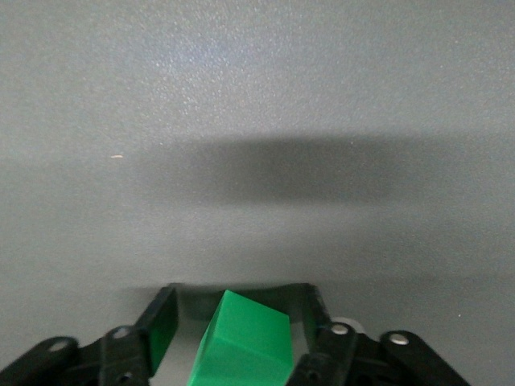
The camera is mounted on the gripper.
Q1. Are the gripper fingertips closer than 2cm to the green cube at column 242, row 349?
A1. no

